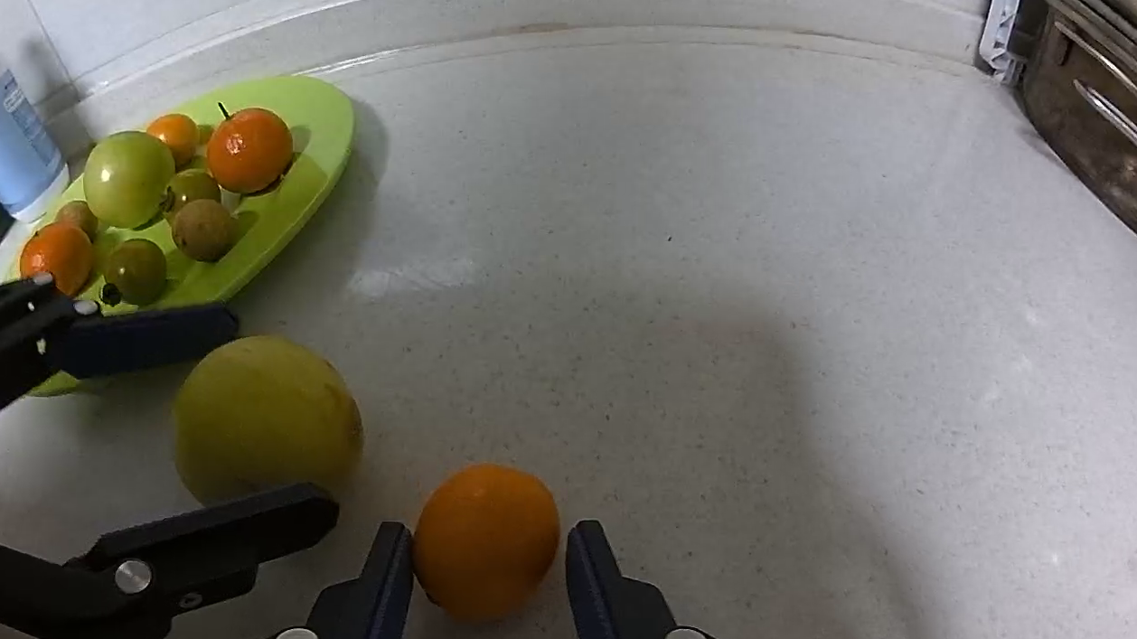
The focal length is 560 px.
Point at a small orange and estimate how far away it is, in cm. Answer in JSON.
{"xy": [488, 530], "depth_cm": 10.9}
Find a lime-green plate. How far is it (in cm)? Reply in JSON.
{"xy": [317, 113], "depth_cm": 24.1}
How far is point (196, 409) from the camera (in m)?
0.119
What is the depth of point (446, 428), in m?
0.157
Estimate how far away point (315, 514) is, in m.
0.115
